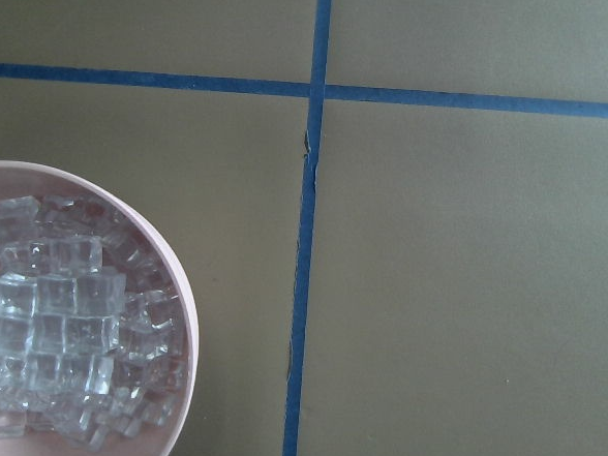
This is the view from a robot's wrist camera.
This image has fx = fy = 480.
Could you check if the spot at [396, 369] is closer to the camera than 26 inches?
yes
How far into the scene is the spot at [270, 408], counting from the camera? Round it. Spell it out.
fourteen inches
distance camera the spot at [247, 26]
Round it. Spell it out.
thirteen inches
